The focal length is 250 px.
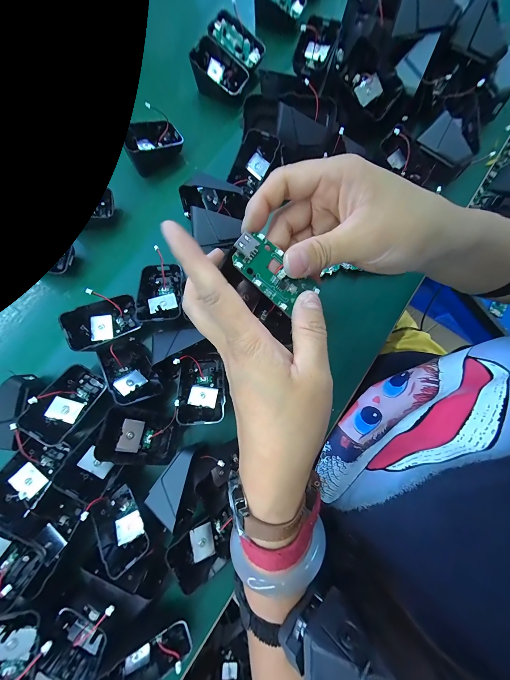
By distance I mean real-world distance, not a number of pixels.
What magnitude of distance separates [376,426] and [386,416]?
0.044 feet

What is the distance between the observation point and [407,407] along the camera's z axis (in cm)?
22.4

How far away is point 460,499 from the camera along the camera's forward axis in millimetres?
127

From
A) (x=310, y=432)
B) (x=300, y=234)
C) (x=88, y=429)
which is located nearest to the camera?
(x=310, y=432)

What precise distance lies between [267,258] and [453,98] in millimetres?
357

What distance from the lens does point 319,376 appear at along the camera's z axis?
13.2 centimetres

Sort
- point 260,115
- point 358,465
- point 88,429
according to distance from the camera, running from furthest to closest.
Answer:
point 260,115 > point 88,429 > point 358,465

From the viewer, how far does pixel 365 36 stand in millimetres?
258

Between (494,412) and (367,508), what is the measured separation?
3.97 inches

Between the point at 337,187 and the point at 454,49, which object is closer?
the point at 337,187

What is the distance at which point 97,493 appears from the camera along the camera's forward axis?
0.712 ft

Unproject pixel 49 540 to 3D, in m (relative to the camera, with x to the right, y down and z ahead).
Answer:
(-0.185, 0.180, 0.223)

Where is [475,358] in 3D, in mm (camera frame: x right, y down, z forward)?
(175, 14, 196)

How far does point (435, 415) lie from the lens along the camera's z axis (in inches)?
7.24

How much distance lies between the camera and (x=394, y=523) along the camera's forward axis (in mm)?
146

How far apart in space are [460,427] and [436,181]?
323 millimetres

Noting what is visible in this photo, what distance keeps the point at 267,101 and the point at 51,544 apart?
1.658ft

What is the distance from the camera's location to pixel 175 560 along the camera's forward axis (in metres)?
0.206

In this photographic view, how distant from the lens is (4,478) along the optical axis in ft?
0.747

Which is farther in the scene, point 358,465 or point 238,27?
point 238,27

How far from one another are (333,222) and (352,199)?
0.89 inches

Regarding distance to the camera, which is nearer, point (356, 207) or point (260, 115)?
point (356, 207)

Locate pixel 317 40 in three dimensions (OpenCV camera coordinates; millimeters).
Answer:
(79, -382, 317)
